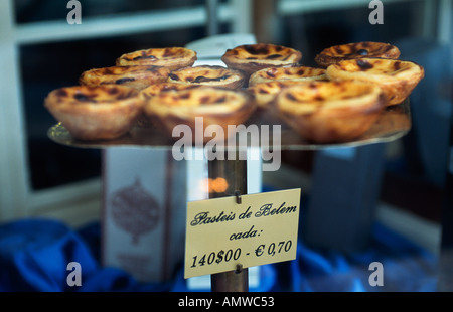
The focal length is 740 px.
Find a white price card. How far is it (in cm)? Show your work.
Location: (241, 231)
Edge pixels: (185, 248), (298, 215)
Size in pixels = √((298 − 185)² + (248 − 215)²) = 118 px
Actual size ≈ 8.8 cm
Depth = focal length × actual size / size in pixels = 740 × 8.8 / 118 = 55.2 cm
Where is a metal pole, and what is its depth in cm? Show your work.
Location: (232, 190)
Edge pixels: (225, 153), (231, 291)
Size in pixels = √((231 − 225)² + (291 − 153)²) = 138 px
Actual size ≈ 10.6 cm
Depth = focal length × actual size / size in pixels = 740 × 10.6 / 138 = 56.8 cm
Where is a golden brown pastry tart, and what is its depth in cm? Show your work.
Location: (201, 108)
Edge pixels: (145, 111), (255, 107)
Size in pixels = √((255 − 145)² + (111 − 107)²) = 110 px
Actual size ≈ 7.5 cm
Depth = focal length × actual size / size in pixels = 740 × 7.5 / 110 = 50.5 cm
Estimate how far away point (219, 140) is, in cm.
50.4
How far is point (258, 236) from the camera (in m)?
0.56
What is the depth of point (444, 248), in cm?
84.0
